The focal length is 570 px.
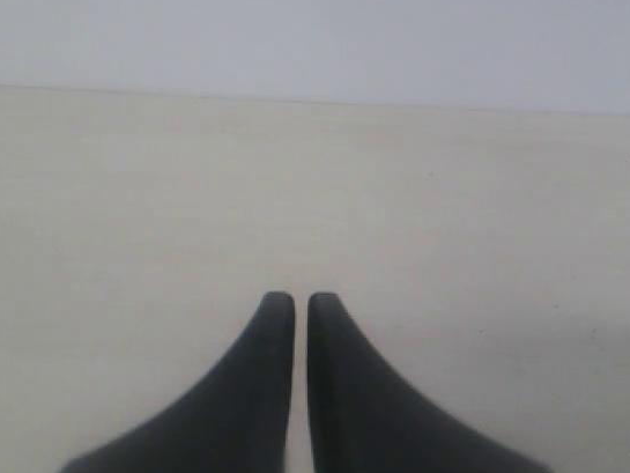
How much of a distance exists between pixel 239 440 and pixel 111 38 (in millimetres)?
644

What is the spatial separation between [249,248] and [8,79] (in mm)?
414

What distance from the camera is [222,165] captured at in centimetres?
53.6

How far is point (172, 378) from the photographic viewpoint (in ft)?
1.108

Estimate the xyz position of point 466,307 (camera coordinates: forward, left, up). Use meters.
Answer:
(0.395, -0.103, -0.048)

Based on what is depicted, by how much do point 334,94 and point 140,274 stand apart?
13.45 inches

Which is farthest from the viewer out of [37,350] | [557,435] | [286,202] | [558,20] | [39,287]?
[558,20]

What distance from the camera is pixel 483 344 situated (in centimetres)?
36.8

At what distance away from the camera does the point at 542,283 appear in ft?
1.368

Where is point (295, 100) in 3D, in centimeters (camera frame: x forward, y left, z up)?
(65.8, 2.3, 16.0)

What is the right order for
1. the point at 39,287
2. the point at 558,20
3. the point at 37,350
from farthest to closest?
the point at 558,20, the point at 39,287, the point at 37,350

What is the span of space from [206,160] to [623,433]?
0.396 meters

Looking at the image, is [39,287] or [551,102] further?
[551,102]

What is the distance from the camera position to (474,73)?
62.7 cm

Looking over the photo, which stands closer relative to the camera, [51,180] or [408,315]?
[408,315]

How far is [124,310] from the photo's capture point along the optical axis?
382 mm

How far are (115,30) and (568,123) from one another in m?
0.509

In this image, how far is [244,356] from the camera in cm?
9.0

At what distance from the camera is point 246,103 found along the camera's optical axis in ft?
2.130

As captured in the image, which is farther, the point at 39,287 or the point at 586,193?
the point at 586,193

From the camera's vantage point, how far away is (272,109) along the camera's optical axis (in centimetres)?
63.8

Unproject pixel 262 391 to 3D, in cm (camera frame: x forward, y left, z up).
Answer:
(7.9, 0.7, -2.1)

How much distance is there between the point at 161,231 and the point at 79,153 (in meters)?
0.159
